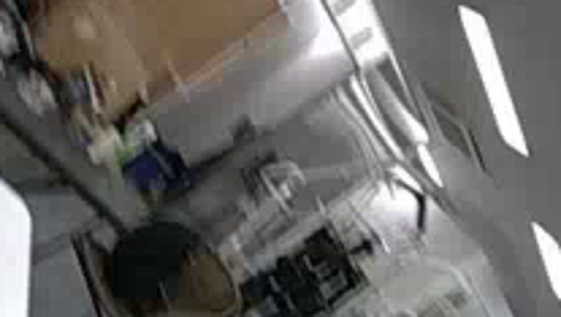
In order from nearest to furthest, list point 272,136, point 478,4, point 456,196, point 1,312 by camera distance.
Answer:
point 1,312, point 478,4, point 272,136, point 456,196

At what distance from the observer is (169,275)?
2176 mm

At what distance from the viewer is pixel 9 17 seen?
1757 millimetres

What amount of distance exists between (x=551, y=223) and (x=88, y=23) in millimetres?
4430

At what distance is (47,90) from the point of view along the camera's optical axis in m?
1.56

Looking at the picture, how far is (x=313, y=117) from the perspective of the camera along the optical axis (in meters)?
5.06

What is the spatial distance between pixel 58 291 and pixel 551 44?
112.22 inches

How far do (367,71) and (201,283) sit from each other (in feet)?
10.77

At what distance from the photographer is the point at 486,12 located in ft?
12.09

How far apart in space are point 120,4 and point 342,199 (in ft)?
12.07

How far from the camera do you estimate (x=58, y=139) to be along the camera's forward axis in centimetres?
154.2

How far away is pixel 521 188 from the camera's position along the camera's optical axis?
5170 millimetres

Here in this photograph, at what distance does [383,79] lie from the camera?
17.254 ft

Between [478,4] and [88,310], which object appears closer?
[88,310]

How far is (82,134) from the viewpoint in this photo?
167.3 centimetres

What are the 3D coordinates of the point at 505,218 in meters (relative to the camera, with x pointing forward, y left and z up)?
(6.159, -2.290, -0.619)

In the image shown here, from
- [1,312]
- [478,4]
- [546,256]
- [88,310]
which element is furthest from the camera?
[546,256]

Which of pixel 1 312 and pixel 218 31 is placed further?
pixel 218 31

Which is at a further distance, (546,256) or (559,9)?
(546,256)

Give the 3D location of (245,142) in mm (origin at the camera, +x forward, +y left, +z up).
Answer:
(4994, 309, 133)

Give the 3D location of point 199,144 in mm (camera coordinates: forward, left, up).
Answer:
(5096, 715, 114)

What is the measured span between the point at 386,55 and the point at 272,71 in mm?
988

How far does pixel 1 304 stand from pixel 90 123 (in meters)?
1.06
